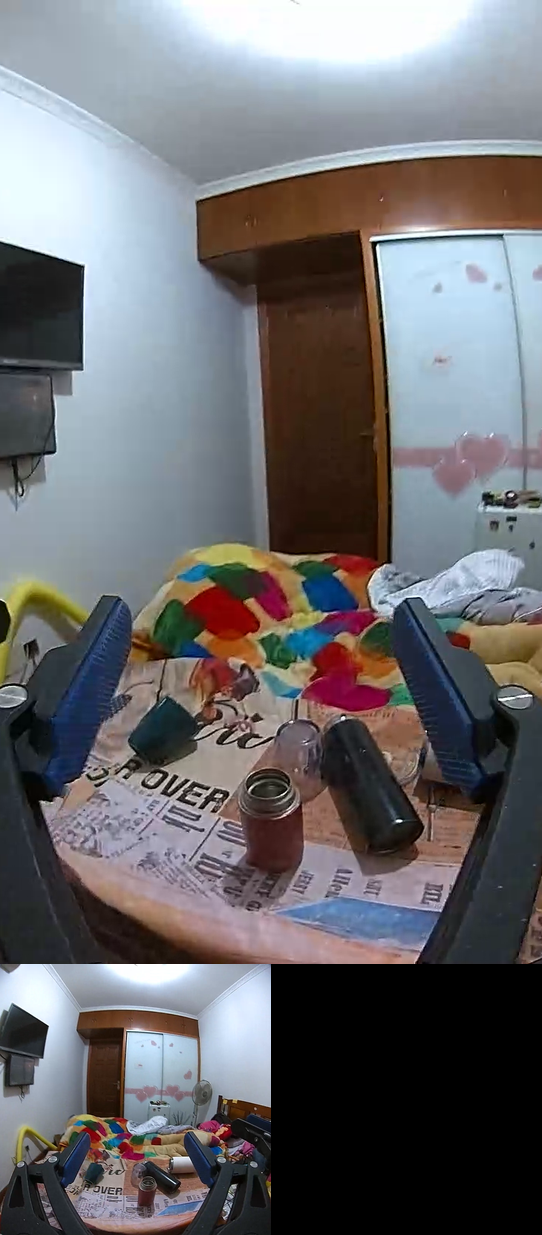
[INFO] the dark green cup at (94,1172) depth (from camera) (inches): 18
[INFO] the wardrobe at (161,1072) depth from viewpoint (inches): 95
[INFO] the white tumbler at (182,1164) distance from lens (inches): 20
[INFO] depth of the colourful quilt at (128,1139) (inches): 42
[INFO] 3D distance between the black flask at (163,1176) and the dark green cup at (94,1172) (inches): 12
